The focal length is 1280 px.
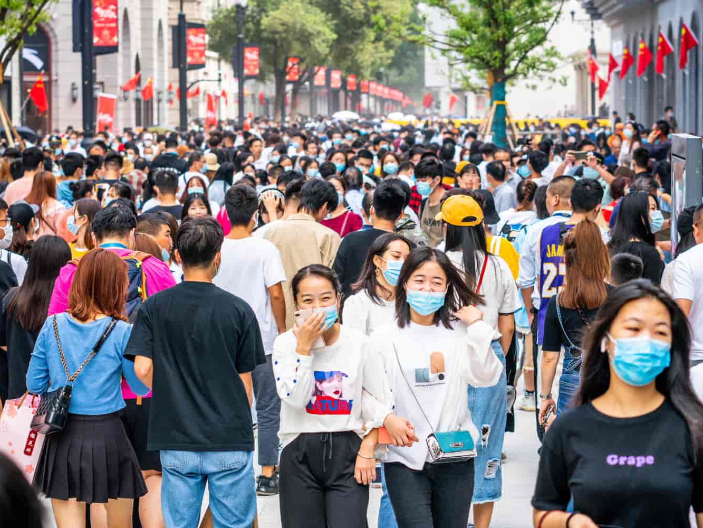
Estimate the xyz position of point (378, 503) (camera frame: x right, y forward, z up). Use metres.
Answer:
(0.17, 7.99, -1.49)

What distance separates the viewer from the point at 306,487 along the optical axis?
206 inches

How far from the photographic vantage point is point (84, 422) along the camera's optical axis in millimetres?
5839

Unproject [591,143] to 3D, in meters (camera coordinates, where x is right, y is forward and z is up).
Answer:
(3.51, 18.72, 1.76)

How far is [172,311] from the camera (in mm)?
5606

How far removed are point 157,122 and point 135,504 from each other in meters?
68.5

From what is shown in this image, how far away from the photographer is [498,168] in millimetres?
13089

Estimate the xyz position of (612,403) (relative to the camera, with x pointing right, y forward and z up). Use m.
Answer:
(0.74, 3.66, -0.40)

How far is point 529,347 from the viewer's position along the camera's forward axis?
982cm

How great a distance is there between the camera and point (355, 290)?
20.7ft

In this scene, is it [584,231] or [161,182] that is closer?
[584,231]

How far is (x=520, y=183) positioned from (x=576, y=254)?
4.19 metres

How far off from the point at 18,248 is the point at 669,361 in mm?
5953

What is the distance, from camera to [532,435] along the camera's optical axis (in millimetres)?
9637

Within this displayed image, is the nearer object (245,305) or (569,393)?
(245,305)

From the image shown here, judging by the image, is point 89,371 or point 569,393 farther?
point 569,393

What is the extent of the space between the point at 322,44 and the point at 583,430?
213 ft

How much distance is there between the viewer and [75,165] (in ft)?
44.5

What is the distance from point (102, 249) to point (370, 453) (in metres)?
1.68

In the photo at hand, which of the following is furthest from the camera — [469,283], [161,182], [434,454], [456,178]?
[456,178]

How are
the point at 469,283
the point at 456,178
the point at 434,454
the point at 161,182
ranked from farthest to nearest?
the point at 456,178 > the point at 161,182 > the point at 469,283 > the point at 434,454

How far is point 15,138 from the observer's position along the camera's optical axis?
26306 mm

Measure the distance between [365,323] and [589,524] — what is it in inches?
107
